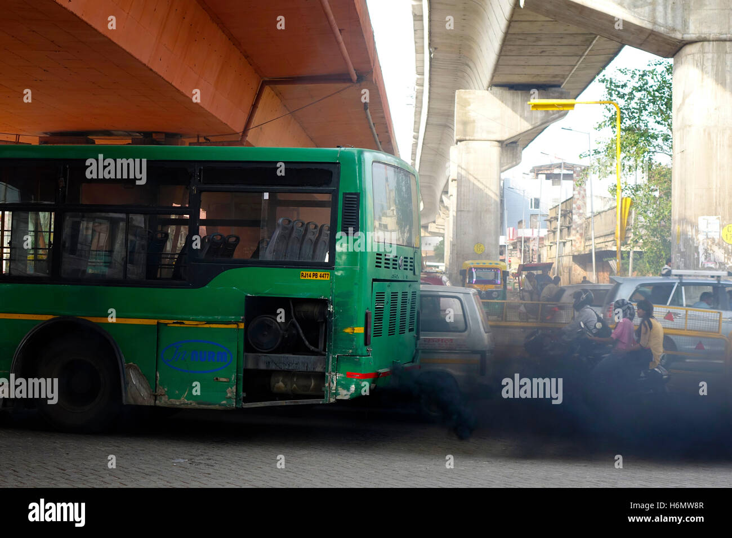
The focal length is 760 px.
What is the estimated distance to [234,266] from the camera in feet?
26.3

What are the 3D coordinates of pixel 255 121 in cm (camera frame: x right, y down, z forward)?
(-288, -384, 1983)

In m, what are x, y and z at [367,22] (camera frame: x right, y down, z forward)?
(0.04, -5.43, 16.75)

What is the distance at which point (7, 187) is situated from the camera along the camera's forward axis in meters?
8.59

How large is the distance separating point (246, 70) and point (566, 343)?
10131 millimetres

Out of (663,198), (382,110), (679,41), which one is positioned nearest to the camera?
(679,41)

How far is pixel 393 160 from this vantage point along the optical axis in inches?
345

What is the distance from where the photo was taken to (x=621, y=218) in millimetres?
20234

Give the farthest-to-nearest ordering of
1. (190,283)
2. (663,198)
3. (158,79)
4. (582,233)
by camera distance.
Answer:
(582,233) → (663,198) → (158,79) → (190,283)

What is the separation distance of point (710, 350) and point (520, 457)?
23.2 feet

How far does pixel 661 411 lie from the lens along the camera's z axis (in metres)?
10.3

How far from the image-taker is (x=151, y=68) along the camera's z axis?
13.0 metres

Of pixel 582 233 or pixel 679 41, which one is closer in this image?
pixel 679 41

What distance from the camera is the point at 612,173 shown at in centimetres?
3700

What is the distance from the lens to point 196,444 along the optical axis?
7.98m

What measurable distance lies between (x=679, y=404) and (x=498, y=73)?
1955 cm

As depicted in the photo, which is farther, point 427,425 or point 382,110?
point 382,110

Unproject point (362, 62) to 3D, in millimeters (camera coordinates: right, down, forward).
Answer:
(-89, -5033, 18562)

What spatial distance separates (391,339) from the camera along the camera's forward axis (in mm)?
8586

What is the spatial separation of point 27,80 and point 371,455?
11.2 meters

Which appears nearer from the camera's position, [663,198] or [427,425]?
[427,425]

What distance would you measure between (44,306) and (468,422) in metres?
4.93

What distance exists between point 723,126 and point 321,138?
15.4m
